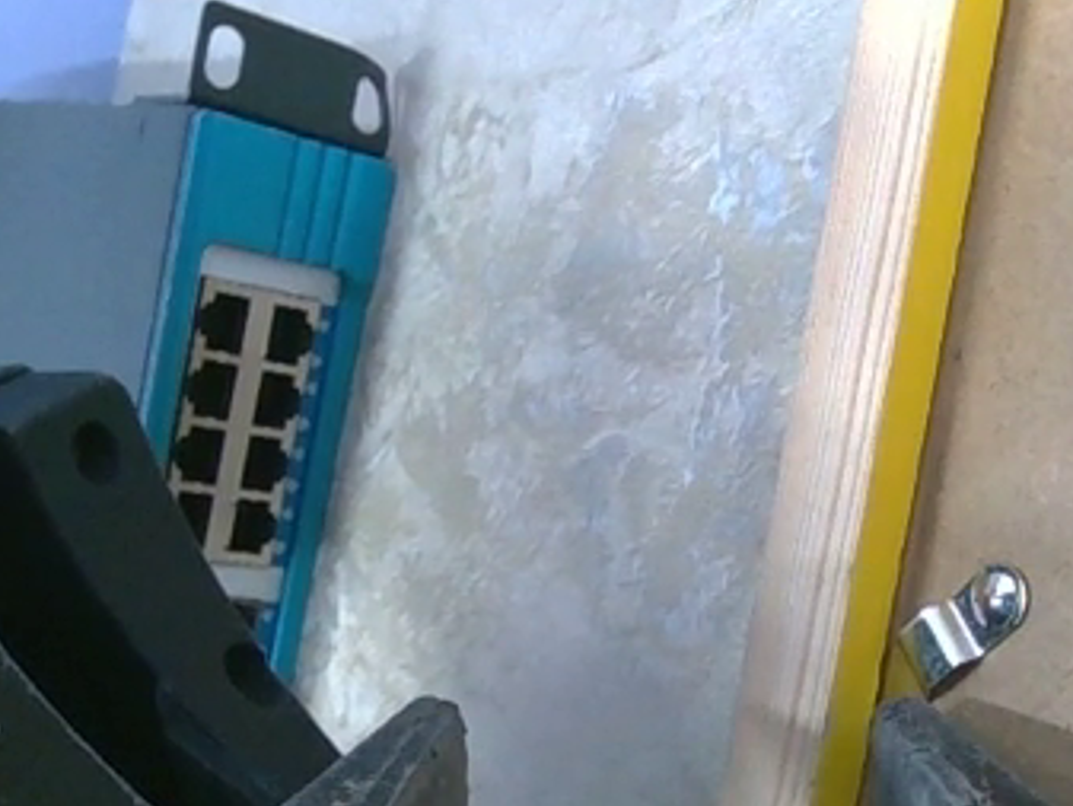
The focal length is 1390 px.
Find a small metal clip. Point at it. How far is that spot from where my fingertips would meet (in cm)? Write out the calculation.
Where the fingertips would meet: pixel (670, 729), depth ≈ 15.0 cm
Small metal clip: pixel (963, 626), depth ≈ 14.8 cm
Ahead = object depth − fingertip depth = 14.8 − 15.0 = -0.2 cm
Right of the fingertips ≈ 3.1 cm
Down from the fingertips ≈ -1.1 cm
Distance = √(ahead² + right² + down²) = √((-0.2)² + 3.1² + (-1.1)²) = 3.3 cm
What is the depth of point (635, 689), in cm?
21.2
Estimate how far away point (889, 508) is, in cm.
15.3
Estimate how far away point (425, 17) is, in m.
0.288
